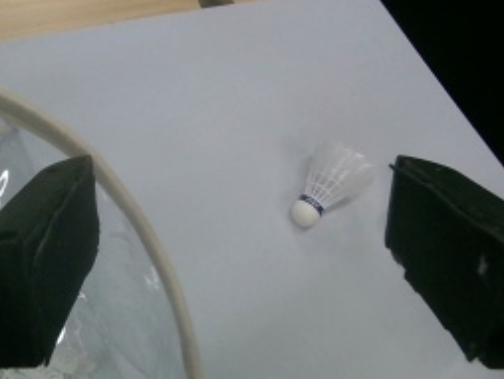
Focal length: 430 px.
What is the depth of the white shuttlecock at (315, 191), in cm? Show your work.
Physical span: about 8.0 cm
Edge pixels: (291, 216), (354, 153)
Apparent span = sqrt((354 - 291)^2 + (216 - 153)^2) = 89 px
Depth = focal length * physical span / apparent span = 430 * 8.0 / 89 = 38.7 cm
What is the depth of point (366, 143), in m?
0.477
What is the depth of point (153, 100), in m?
0.401
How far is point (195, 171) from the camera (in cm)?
38.4
